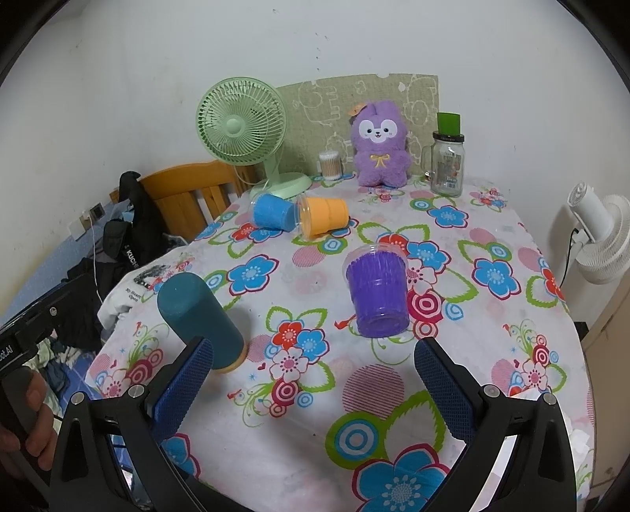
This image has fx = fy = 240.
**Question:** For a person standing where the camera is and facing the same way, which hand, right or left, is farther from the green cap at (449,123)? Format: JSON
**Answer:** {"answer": "left"}

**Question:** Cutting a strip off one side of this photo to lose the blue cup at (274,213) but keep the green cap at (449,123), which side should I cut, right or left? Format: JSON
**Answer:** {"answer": "left"}

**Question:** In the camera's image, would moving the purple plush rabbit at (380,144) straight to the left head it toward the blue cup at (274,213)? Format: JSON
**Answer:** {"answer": "yes"}

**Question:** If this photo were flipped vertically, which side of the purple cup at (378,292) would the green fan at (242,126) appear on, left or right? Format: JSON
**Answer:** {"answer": "left"}

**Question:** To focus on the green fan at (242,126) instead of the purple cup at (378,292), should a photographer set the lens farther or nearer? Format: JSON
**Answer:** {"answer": "farther"}

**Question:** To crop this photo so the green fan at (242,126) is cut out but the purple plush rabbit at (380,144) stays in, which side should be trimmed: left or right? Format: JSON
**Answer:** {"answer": "left"}

